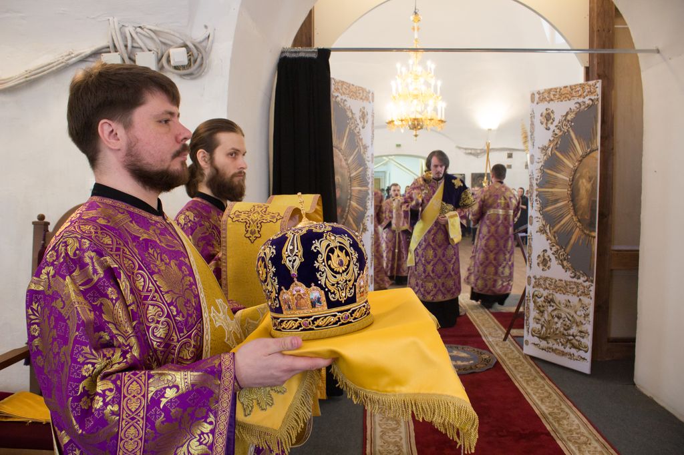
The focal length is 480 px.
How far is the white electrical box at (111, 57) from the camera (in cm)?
238.9
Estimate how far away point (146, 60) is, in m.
2.42
